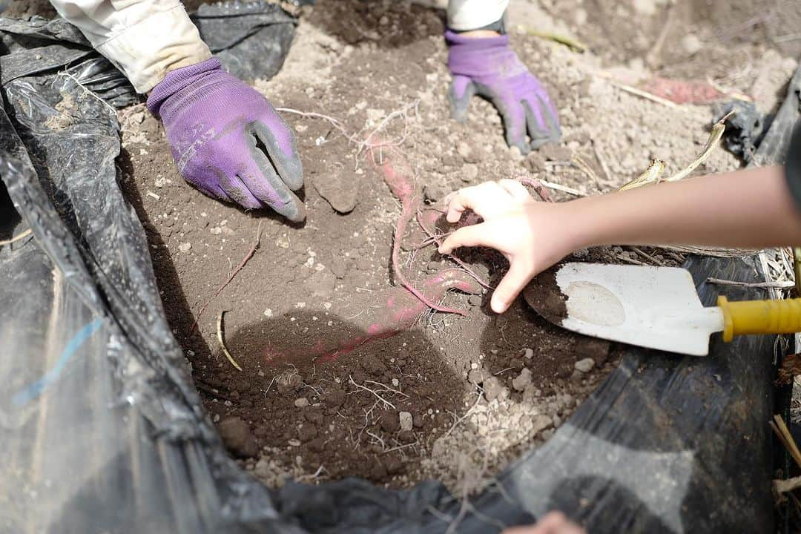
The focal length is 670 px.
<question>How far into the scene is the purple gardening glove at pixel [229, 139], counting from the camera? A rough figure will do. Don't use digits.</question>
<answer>fifty-seven centimetres</answer>
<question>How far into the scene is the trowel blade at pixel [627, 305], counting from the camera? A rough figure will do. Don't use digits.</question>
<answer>fifty-three centimetres</answer>
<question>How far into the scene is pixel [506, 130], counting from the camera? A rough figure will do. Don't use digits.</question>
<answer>seventy centimetres</answer>
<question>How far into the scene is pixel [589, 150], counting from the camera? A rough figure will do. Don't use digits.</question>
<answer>seventy-one centimetres</answer>
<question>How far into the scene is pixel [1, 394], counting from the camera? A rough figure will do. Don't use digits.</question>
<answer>forty-five centimetres</answer>
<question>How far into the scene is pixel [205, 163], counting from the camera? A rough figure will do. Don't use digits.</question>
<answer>fifty-seven centimetres</answer>
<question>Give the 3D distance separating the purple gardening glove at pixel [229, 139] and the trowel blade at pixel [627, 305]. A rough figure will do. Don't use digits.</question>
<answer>thirty-five centimetres</answer>
